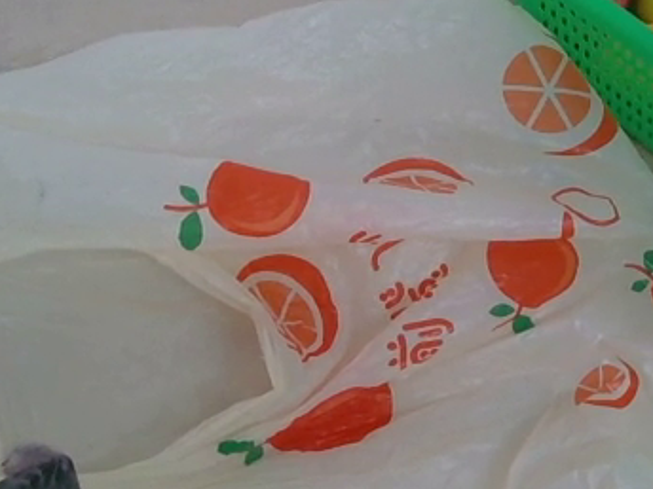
the point at (x=54, y=416) depth value (millimeters) ... 345
the point at (x=513, y=143) depth value (millimeters) ... 340
the plastic bag at (x=399, y=406) depth value (millimeters) ... 339
the point at (x=323, y=402) depth value (millimeters) ... 326
